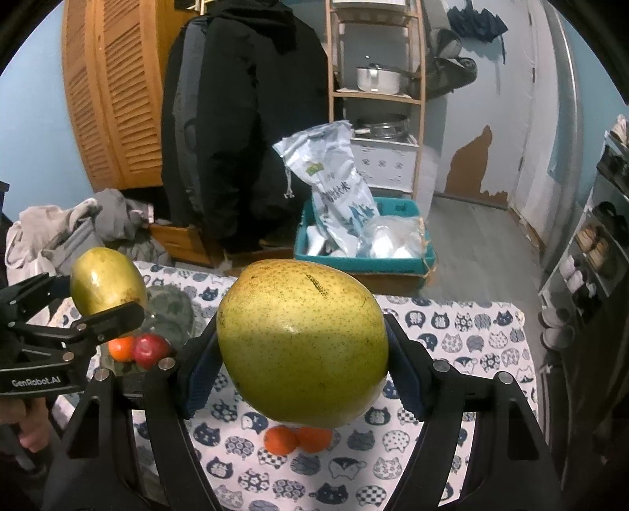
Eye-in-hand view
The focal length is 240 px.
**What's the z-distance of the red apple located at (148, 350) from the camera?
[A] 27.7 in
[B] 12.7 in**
B

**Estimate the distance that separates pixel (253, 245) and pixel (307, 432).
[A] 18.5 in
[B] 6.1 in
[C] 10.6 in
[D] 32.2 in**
D

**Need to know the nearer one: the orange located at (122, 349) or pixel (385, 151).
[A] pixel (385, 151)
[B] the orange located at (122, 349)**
B

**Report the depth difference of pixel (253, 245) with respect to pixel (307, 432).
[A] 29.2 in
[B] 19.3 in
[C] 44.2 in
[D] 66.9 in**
A

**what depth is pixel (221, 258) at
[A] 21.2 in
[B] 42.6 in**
B

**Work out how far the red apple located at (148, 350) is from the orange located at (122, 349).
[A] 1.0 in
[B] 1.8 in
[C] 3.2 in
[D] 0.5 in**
C

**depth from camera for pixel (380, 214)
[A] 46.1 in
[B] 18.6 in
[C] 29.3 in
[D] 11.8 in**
C

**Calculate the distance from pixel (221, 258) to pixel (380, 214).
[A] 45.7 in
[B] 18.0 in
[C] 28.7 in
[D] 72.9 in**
C

